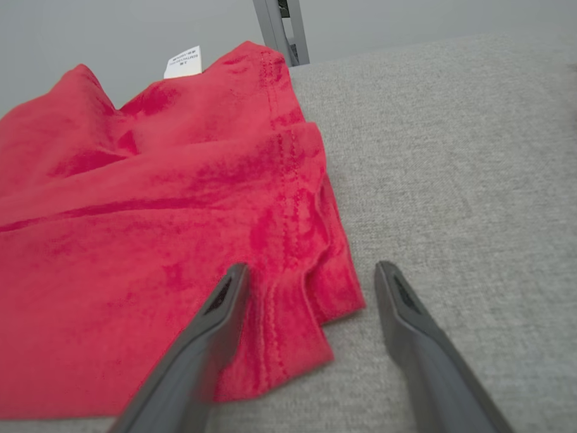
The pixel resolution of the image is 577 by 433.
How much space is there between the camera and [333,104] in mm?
179

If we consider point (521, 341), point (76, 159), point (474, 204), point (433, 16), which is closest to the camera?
point (521, 341)

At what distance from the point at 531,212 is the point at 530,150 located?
1.39 inches

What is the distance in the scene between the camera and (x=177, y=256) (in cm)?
10.7

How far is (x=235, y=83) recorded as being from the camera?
191 mm

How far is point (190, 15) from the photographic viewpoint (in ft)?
1.479

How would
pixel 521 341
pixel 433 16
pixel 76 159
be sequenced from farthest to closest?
pixel 433 16
pixel 76 159
pixel 521 341

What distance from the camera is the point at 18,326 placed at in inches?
3.97

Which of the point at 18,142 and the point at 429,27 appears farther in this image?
the point at 429,27

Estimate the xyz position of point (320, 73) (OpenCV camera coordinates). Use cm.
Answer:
(2.3, -10.5, 22.7)

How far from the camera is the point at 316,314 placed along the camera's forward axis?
88mm

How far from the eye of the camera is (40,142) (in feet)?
0.543

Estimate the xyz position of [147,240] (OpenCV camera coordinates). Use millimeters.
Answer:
(-50, 9, 113)

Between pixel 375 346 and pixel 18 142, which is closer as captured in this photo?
pixel 375 346

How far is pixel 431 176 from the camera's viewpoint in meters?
0.119

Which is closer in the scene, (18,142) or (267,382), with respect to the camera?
(267,382)

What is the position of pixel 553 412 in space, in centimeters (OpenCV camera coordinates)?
(6.0, 4.4, 6.4)

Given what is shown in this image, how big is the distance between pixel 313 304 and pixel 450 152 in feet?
0.287

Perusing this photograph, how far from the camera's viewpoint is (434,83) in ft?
0.566

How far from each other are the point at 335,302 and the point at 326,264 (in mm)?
12

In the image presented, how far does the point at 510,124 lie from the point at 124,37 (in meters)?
0.536

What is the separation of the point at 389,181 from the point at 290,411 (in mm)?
87
